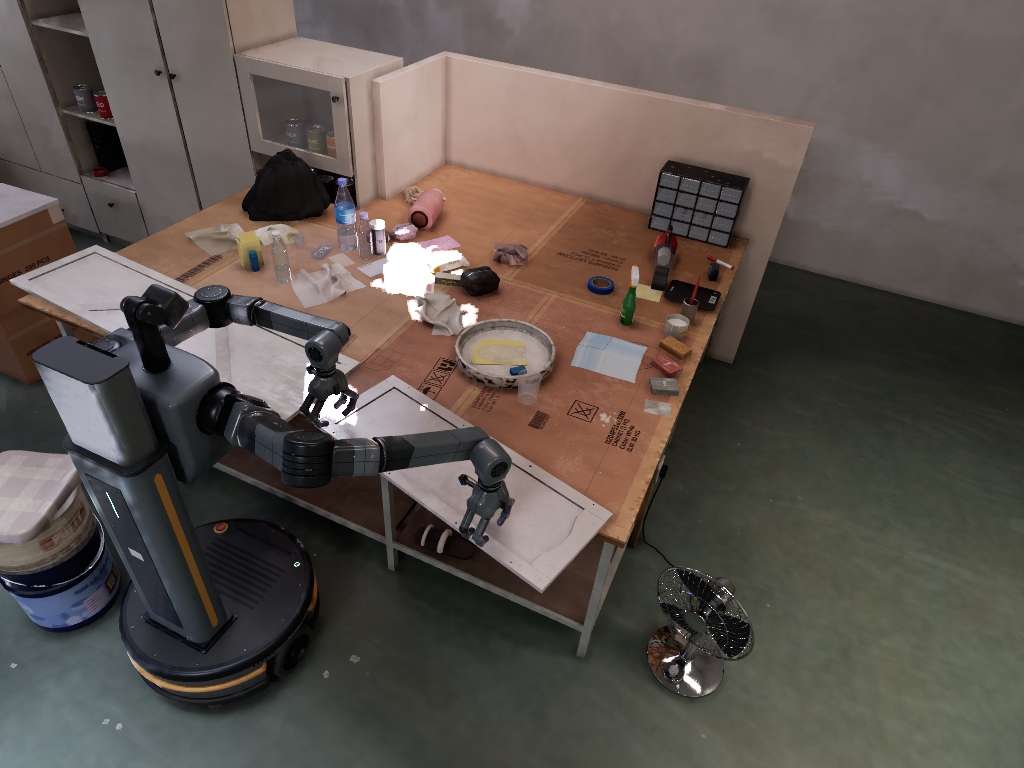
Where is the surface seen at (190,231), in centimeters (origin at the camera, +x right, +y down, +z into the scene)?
(-145.0, -68.8, 300.3)

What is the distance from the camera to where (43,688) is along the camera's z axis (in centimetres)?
214.6

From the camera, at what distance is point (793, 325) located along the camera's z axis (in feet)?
13.549

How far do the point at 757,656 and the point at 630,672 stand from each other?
0.479 metres

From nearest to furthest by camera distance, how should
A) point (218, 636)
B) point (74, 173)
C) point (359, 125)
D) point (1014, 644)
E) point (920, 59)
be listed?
point (218, 636)
point (1014, 644)
point (359, 125)
point (920, 59)
point (74, 173)

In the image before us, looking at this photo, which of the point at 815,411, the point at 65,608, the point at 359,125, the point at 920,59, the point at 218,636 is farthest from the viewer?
the point at 920,59

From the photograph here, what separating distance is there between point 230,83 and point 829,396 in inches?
135.24

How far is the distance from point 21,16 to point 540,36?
9.882 feet

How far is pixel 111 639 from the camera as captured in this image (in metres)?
2.287

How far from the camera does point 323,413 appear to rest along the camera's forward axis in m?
2.138

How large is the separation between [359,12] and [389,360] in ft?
12.712

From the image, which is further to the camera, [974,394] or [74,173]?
[74,173]

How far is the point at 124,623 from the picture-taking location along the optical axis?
2.061 m

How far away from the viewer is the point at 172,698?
6.737ft

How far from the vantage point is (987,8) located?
11.574 feet

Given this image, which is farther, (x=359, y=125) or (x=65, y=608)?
(x=359, y=125)

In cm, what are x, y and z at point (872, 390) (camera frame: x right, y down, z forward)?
(198.7, 3.6, 366.9)

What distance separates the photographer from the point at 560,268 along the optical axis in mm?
2968

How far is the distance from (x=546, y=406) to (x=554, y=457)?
0.780 ft

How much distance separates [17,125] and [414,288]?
10.228 feet

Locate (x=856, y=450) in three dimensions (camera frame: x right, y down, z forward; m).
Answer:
(1.699, 0.328, 3.283)

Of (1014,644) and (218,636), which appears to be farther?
(1014,644)

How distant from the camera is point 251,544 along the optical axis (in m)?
2.315
